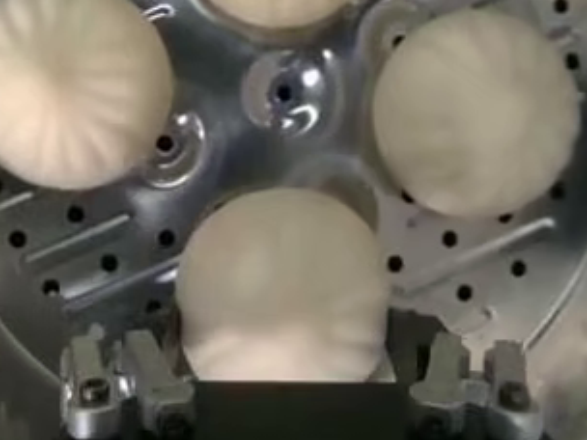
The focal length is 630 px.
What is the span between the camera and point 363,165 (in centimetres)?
25.8

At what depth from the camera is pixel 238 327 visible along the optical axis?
236mm

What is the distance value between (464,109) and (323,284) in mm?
80

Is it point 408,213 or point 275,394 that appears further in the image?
point 408,213

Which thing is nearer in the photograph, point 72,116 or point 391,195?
point 72,116

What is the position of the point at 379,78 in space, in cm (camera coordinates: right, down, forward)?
(3.3, -5.5, 24.3)

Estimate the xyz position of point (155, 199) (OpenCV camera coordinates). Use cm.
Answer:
(-5.6, -0.8, 25.1)

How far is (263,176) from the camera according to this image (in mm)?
254

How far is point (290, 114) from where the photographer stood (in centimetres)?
25.3

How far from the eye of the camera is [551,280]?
0.882 ft

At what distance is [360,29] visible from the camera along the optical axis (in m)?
0.252

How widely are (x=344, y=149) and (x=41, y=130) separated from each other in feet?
0.386

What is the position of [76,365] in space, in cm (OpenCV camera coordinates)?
(-5.4, 3.6, 15.7)

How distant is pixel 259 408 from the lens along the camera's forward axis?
0.157 metres

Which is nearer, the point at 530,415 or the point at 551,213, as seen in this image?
the point at 530,415

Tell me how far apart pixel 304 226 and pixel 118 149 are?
0.242 feet

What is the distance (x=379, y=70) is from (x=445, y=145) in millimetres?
53

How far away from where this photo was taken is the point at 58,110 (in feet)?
0.650

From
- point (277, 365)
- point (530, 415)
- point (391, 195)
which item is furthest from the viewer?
point (391, 195)

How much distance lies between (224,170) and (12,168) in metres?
0.081

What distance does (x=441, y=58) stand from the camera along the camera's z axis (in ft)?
0.719

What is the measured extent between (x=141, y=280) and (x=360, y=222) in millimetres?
90

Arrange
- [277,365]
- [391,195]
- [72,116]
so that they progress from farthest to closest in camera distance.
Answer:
[391,195] > [277,365] > [72,116]
